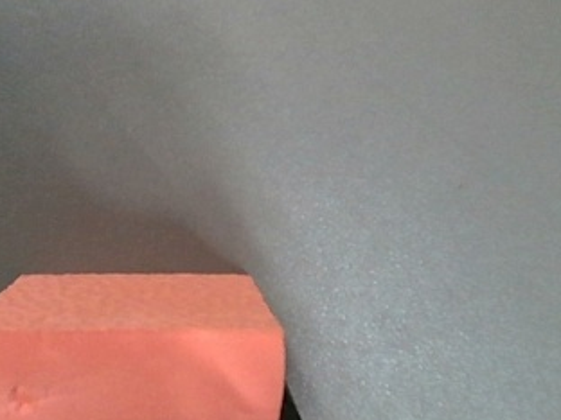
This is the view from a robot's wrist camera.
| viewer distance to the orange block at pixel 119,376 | 118 millimetres. |
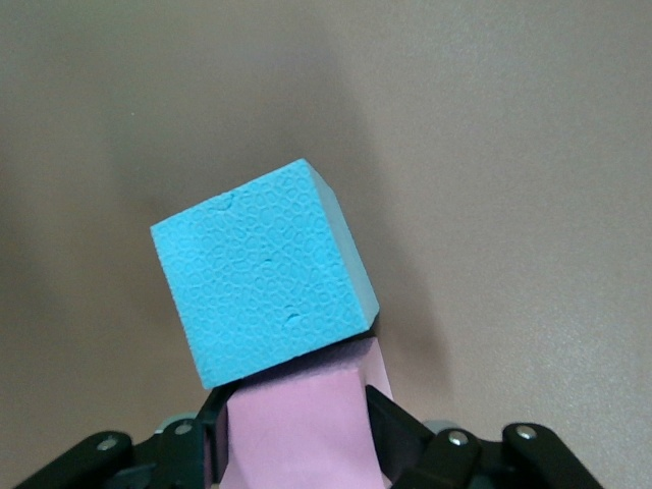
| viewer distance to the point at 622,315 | 159 millimetres. |
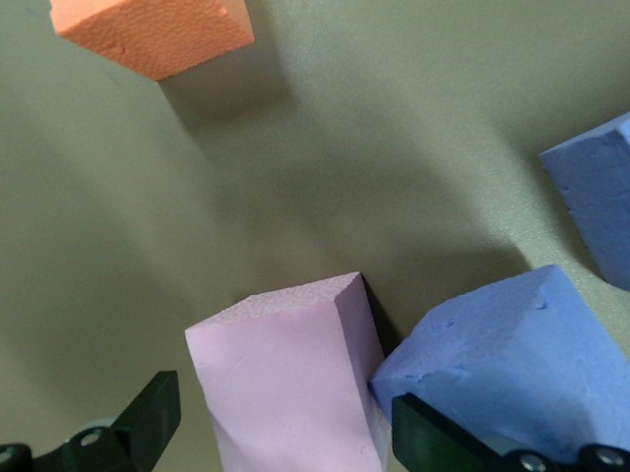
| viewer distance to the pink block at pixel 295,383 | 128 millimetres. |
